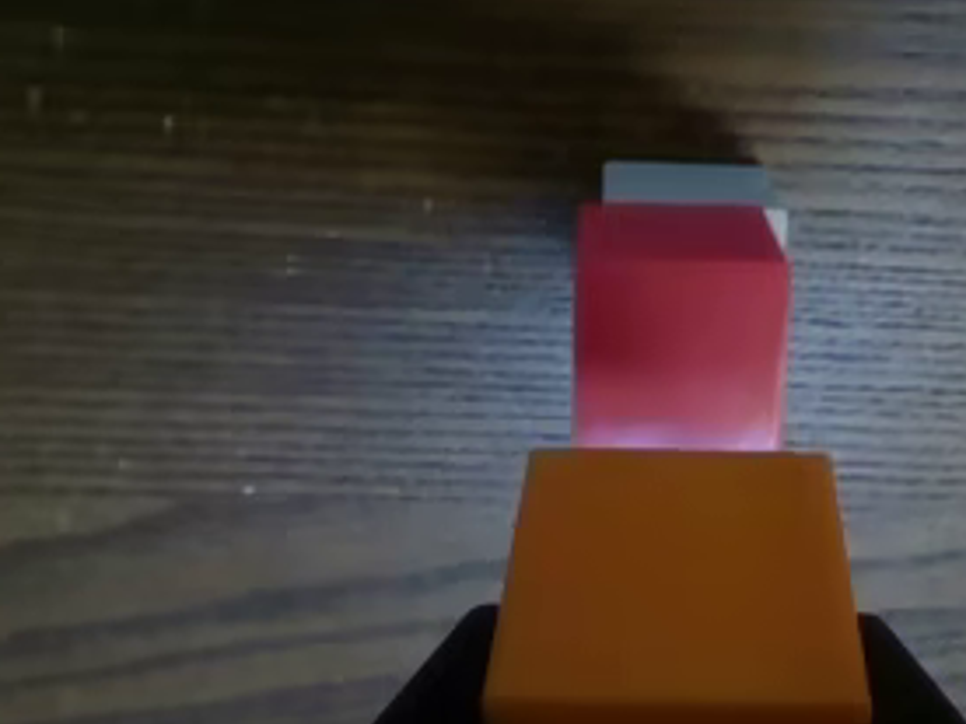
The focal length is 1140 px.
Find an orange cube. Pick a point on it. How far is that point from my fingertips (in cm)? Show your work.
Where the fingertips would meet: pixel (660, 684), depth ≈ 9.6 cm
Orange cube: pixel (677, 683), depth ≈ 7.8 cm
Ahead = object depth − fingertip depth = 7.8 − 9.6 = -1.8 cm
Right of the fingertips ≈ 0.1 cm
Down from the fingertips ≈ -0.7 cm
Distance = √(ahead² + right² + down²) = √((-1.8)² + 0.1² + (-0.7)²) = 1.9 cm
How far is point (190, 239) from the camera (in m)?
0.183
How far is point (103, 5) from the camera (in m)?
0.171
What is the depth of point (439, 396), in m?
0.193
